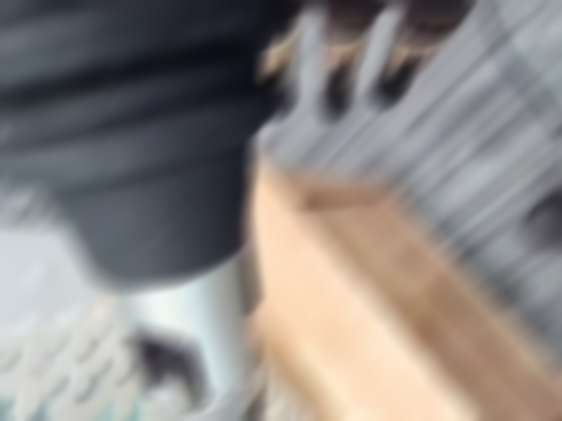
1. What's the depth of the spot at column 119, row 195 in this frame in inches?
approximately 2.3 inches
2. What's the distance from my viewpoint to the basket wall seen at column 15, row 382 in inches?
approximately 4.9 inches
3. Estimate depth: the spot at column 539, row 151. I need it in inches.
approximately 19.1 inches
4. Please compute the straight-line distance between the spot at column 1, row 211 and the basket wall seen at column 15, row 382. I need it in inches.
approximately 45.6 inches
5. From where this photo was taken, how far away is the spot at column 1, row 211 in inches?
approximately 40.8 inches
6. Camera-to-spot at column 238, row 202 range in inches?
approximately 2.8 inches
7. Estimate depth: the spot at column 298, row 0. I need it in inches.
approximately 2.8 inches
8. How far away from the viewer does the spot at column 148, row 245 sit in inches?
approximately 2.4 inches
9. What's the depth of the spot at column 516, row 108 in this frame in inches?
approximately 19.4 inches
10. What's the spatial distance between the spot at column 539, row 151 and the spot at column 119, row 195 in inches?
approximately 22.4 inches
